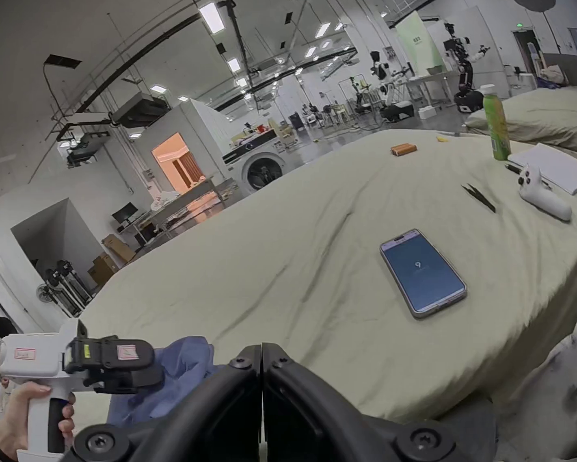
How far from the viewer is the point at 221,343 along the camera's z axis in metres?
0.339

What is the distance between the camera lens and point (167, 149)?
21.706ft

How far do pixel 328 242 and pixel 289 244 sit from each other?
10.7 centimetres

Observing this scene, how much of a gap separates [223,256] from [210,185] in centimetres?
183.5

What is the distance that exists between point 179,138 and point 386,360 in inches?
313.30

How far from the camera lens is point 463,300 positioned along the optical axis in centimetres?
21.0

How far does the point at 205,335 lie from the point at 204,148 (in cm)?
722.9

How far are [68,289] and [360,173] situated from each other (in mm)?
5131

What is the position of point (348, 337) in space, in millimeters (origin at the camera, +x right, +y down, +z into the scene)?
(75, 126, 254)

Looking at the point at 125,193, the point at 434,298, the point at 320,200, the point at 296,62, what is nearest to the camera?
the point at 434,298

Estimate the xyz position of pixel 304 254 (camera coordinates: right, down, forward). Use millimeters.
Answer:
(33, 46, 464)

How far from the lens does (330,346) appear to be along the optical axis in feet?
0.832

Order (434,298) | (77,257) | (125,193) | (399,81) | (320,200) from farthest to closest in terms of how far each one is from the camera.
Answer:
1. (125,193)
2. (77,257)
3. (399,81)
4. (320,200)
5. (434,298)

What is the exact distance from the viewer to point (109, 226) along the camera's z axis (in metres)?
4.964

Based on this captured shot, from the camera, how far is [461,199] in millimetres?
359

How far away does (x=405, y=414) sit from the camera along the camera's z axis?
0.148m

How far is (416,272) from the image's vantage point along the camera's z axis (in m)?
0.277

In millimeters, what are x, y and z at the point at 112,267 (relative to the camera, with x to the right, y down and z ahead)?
(-4360, 846, 4563)

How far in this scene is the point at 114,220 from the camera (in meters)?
5.241

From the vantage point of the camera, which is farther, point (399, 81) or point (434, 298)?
point (399, 81)

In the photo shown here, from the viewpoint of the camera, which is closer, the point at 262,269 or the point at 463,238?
the point at 463,238

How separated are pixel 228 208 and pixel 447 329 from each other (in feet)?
3.695

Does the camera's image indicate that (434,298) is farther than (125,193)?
No
